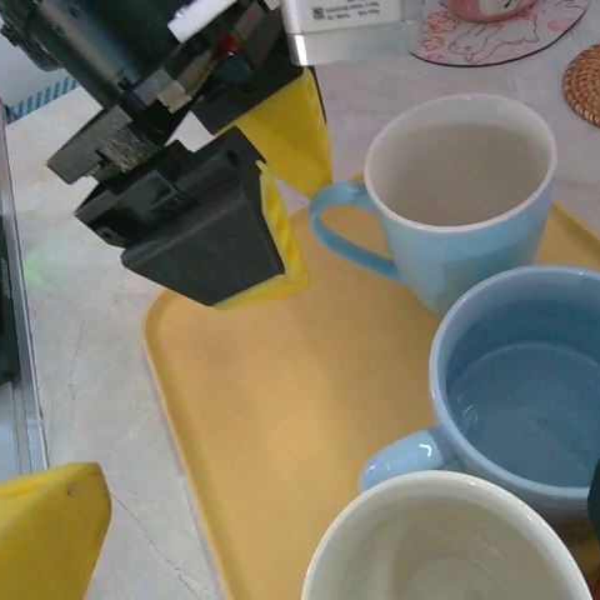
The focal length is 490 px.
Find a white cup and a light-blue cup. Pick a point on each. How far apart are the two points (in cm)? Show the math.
White cup: pixel (429, 534), depth ≈ 19.5 cm
Light-blue cup: pixel (456, 188), depth ≈ 27.3 cm
Difference across the image ≈ 15.9 cm
Depth difference = 27.3 - 19.5 = 7.8 cm
Straight-line distance = sqrt(difference across the image^2 + depth difference^2) = sqrt(15.9^2 + 7.8^2) = 17.7 cm
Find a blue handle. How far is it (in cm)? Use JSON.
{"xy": [335, 194], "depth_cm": 23.5}
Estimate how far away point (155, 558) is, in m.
0.263
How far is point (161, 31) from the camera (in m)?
0.157
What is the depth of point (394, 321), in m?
0.299
